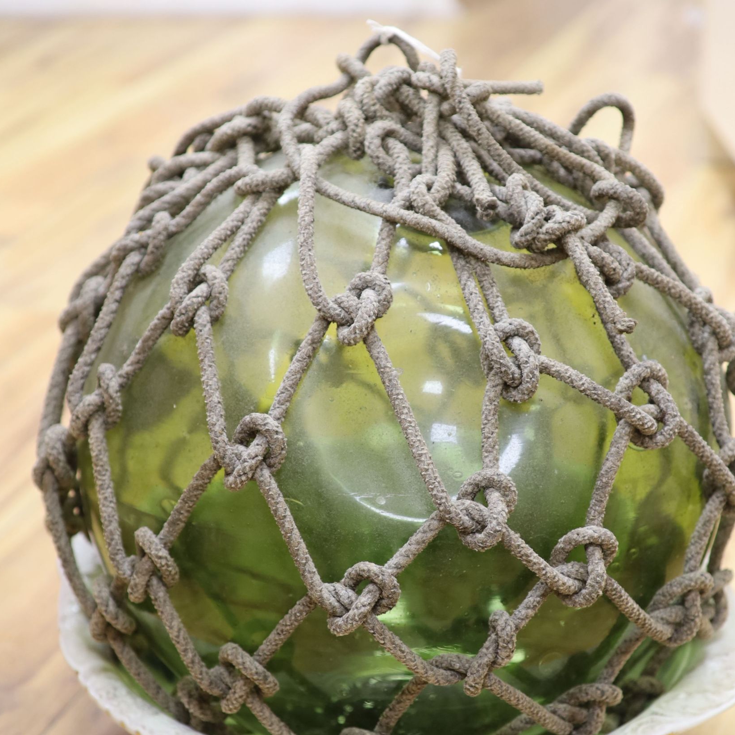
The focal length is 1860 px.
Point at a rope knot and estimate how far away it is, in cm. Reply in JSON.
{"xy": [492, 652], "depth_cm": 80.1}
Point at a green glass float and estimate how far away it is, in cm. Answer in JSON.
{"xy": [383, 473], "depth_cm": 79.4}
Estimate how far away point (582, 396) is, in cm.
81.2
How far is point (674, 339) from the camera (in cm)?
85.7
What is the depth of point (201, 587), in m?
0.84
